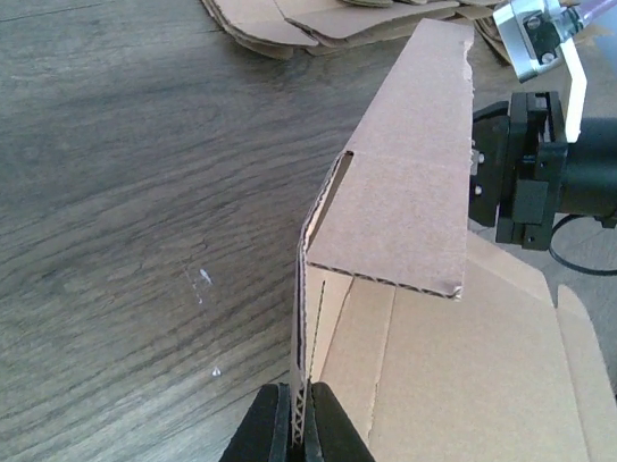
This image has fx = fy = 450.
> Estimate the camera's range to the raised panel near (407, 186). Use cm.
Around 12.3 centimetres
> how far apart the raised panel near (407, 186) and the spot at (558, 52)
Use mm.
Around 167 millimetres
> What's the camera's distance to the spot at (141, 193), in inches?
Around 11.7 inches
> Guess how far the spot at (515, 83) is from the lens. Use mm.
Around 509 millimetres
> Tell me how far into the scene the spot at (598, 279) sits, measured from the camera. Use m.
Around 0.465 metres
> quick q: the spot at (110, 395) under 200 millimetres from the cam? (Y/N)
N
